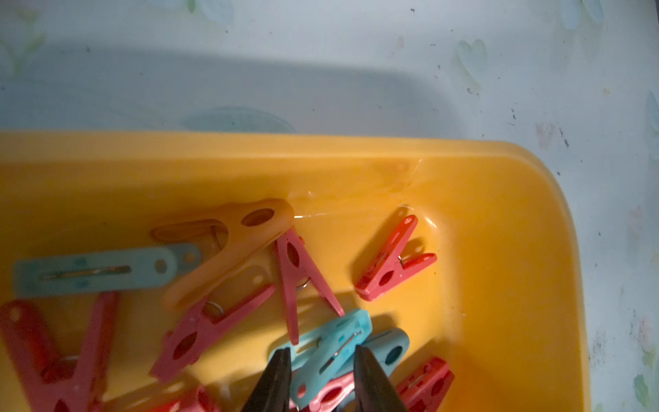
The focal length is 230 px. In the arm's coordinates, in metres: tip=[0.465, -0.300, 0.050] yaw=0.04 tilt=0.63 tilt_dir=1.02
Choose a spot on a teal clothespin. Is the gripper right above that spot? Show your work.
Teal clothespin: at (342, 331)
Spot straight below the gripper: (301, 324)
Gap right in the image: about 0.021 m
Gap up in the image: about -0.005 m
Image right, in the arm's axes = (cos(yaw), sin(yaw)) = (cos(0.04), sin(0.04)) = (0.999, 0.040)
Image up, in the arm's axes = (-sin(yaw), cos(yaw)) = (-0.040, 0.999)
Move = gap right * image right + gap up * image up = 0.021 * (0.999, 0.040) + (-0.005) * (-0.040, 0.999) = (0.021, -0.004) m
New position = tip + move = (0.465, -0.300) + (0.021, -0.004) = (0.486, -0.304) m
Distance to move = sqrt(0.021^2 + (-0.004)^2) = 0.021 m
Lined up (within 0.02 m)? 0.021 >= 0.02, so no
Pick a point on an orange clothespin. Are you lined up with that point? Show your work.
Orange clothespin: at (232, 250)
Spot straight below the gripper: (301, 324)
Gap right in the image: about -0.034 m
Gap up in the image: about 0.038 m
Image right, in the arm's axes = (cos(yaw), sin(yaw)) = (cos(0.04), sin(0.04)) = (0.999, 0.040)
Image up, in the arm's axes = (-sin(yaw), cos(yaw)) = (-0.040, 0.999)
Move = gap right * image right + gap up * image up = -0.034 * (0.999, 0.040) + 0.038 * (-0.040, 0.999) = (-0.035, 0.037) m
New position = tip + move = (0.465, -0.300) + (-0.035, 0.037) = (0.430, -0.263) m
Distance to move = sqrt((-0.035)^2 + 0.037^2) = 0.051 m
Lined up (within 0.02 m)? 0.051 >= 0.02, so no
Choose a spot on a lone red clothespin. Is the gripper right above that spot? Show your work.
Lone red clothespin: at (393, 261)
Spot straight below the gripper: (301, 324)
Gap right in the image: about 0.054 m
Gap up in the image: about 0.029 m
Image right, in the arm's axes = (cos(yaw), sin(yaw)) = (cos(0.04), sin(0.04)) = (0.999, 0.040)
Image up, in the arm's axes = (-sin(yaw), cos(yaw)) = (-0.040, 0.999)
Move = gap right * image right + gap up * image up = 0.054 * (0.999, 0.040) + 0.029 * (-0.040, 0.999) = (0.053, 0.031) m
New position = tip + move = (0.465, -0.300) + (0.053, 0.031) = (0.518, -0.269) m
Distance to move = sqrt(0.053^2 + 0.031^2) = 0.061 m
Lined up (within 0.02 m)? 0.061 >= 0.02, so no
